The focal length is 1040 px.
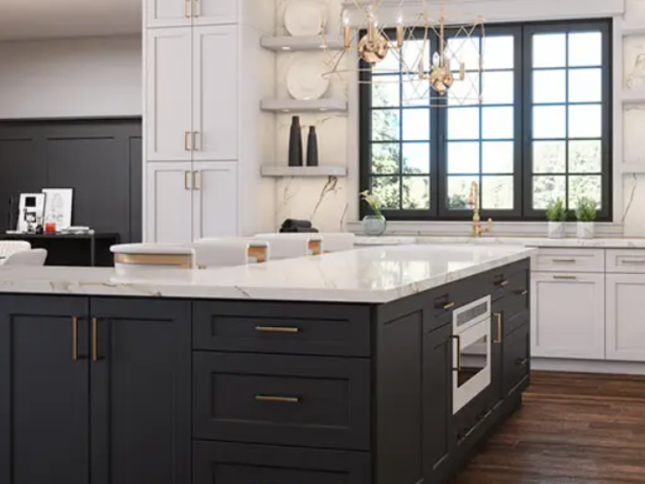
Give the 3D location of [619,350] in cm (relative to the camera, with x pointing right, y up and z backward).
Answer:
(186, -68, -643)

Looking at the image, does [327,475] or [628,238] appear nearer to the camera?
[327,475]

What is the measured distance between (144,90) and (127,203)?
3.07 meters

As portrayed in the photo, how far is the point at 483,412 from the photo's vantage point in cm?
439

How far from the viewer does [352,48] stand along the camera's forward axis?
24.8 feet

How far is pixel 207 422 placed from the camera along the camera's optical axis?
124 inches

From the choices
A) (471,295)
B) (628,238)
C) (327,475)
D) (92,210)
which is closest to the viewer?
(327,475)

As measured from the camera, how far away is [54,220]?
34.7ft

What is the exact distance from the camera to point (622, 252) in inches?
251

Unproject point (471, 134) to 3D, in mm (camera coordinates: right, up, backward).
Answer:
(1062, 765, -7323)

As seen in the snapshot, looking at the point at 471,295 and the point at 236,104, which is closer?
the point at 471,295

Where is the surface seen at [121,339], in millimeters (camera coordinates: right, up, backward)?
(-613, -298, -3240)

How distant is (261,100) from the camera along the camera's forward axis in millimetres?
7509

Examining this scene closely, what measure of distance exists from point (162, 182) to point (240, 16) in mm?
1293

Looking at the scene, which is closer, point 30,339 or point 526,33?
point 30,339

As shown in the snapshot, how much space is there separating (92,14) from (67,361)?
260 inches

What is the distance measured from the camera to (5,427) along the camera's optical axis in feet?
11.1

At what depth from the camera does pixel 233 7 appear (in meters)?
7.17

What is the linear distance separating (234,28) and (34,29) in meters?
3.62

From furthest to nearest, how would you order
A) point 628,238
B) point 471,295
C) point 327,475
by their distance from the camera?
point 628,238
point 471,295
point 327,475

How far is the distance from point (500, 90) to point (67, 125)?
5075 millimetres

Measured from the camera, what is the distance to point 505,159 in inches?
285

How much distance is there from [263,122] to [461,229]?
5.37 feet
